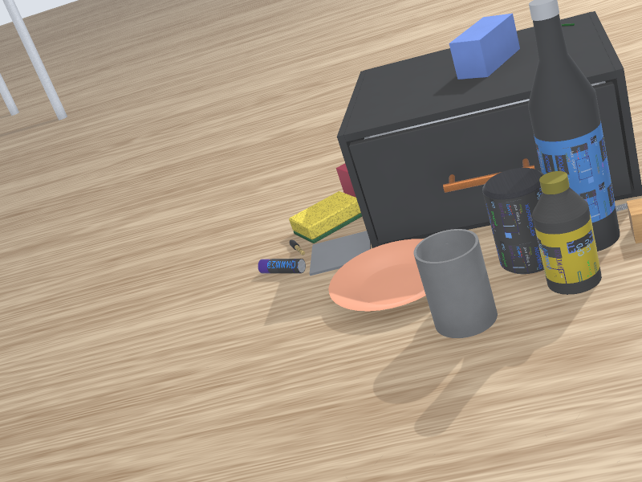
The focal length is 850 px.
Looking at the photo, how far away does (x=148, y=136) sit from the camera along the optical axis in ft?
6.84

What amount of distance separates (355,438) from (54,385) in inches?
19.05

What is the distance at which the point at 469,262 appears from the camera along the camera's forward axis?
910 mm

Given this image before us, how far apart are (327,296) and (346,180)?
302 mm

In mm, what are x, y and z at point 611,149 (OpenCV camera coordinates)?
(365, -115, 1067)

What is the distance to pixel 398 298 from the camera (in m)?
1.06

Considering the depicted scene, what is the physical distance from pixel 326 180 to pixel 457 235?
54.8 centimetres

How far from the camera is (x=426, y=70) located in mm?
1267

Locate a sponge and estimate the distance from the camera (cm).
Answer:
[326, 217], 127.5 cm

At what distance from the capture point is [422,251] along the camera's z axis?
96.1 cm

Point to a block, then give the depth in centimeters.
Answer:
[485, 46], 114.4 centimeters

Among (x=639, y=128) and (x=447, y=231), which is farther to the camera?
(x=639, y=128)

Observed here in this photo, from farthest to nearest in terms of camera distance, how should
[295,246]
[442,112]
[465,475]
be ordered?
[295,246]
[442,112]
[465,475]

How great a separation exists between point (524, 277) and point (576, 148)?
6.52 inches

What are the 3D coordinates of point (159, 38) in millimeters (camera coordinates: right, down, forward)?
(-624, -779, 3280)

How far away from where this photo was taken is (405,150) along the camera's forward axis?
1.11 meters

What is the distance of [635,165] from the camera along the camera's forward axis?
3.558ft

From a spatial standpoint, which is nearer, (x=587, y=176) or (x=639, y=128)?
(x=587, y=176)

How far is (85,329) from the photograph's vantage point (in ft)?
4.12
